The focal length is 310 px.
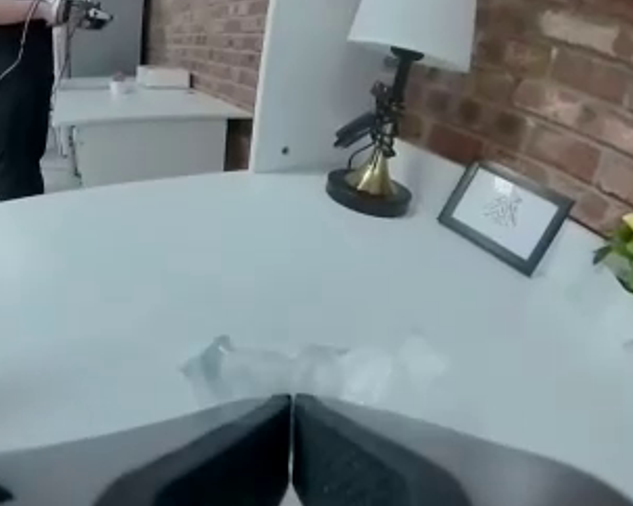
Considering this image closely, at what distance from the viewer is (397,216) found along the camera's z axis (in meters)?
0.451

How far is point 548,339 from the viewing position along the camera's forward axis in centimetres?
28.1

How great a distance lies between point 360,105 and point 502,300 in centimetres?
40.9

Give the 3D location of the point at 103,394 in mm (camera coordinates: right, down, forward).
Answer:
(-124, 84, 154)

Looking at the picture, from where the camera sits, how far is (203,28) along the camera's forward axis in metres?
1.157

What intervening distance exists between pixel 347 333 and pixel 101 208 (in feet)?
0.990

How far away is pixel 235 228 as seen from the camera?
1.098 ft

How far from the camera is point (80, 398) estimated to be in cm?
14.7

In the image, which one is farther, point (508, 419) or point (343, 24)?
point (343, 24)

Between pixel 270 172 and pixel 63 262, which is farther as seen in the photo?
pixel 270 172

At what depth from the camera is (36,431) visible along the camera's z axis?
0.122 m

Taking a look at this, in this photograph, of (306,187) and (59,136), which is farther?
(59,136)

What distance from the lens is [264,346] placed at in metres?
0.215

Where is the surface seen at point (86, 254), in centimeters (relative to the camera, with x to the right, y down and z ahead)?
(-20.9, 0.2, 24.7)

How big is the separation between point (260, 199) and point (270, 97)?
157 millimetres

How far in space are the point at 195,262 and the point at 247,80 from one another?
0.935 metres

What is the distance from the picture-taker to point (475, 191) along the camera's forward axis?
429 millimetres

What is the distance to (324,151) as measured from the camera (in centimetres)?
55.3

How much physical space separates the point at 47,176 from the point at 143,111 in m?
1.888

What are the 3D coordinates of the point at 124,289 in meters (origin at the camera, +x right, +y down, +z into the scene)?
(-0.152, 0.030, 0.225)

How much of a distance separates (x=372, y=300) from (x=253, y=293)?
0.106 m

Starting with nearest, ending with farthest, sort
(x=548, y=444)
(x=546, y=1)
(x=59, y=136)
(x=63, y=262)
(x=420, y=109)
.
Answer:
1. (x=548, y=444)
2. (x=63, y=262)
3. (x=546, y=1)
4. (x=420, y=109)
5. (x=59, y=136)

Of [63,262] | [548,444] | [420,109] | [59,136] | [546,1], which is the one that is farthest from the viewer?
[59,136]
